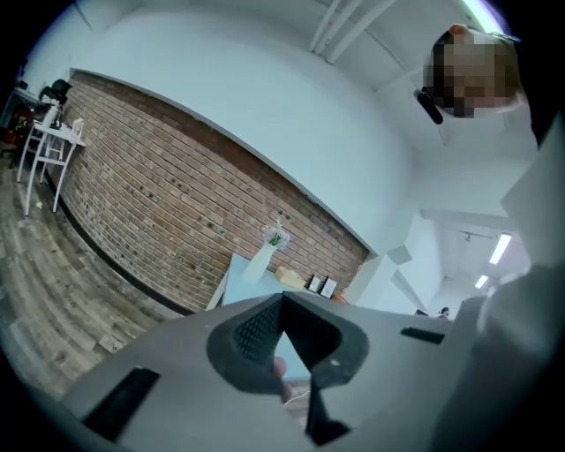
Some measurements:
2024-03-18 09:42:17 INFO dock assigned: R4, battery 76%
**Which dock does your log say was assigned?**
Dock R4.

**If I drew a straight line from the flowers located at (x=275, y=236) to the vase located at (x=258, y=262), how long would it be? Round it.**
17 centimeters

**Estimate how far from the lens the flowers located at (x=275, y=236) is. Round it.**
67 centimeters

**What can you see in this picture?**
A tilted fisheye view of a room with a brick wall below white upper walls, a wood-look floor, a table holding a vase of flowers, and a person leaning in at the upper right, with a gripper in the foreground.

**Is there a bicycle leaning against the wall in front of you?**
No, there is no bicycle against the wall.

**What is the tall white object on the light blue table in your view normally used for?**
It is a vase, normally used for holding flowers.

